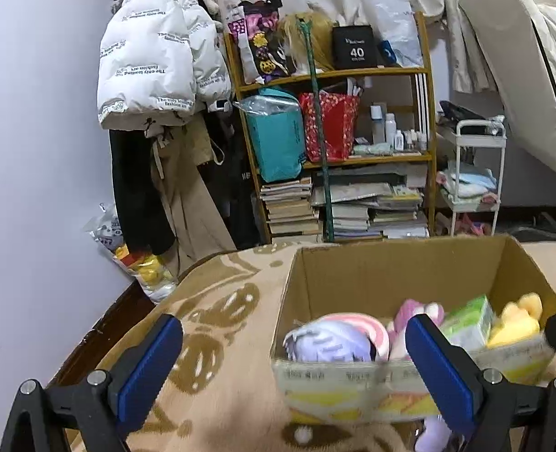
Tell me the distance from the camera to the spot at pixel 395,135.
approximately 98.3 centimetres
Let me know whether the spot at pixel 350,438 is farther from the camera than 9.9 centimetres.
yes
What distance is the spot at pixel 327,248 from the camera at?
approximately 28.4 centimetres
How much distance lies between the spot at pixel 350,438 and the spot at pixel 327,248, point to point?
approximately 19.1 centimetres
